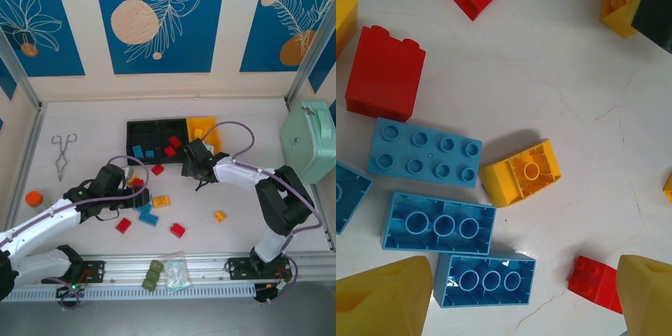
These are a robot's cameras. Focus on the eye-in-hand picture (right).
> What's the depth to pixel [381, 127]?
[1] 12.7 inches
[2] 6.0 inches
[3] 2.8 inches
[2] 6.0 inches
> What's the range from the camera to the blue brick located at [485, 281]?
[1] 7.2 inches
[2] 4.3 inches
[1] 7.2 inches
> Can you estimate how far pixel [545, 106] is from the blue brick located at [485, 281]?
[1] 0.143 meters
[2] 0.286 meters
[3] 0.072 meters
[1] 0.143 meters
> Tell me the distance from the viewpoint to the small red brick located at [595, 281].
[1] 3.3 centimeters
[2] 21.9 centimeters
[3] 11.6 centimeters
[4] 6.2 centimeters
[2] 21.9 centimeters
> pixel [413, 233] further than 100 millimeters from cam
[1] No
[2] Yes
[2] Yes
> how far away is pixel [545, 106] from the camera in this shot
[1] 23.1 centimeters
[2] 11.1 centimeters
[1] 23.1 centimeters
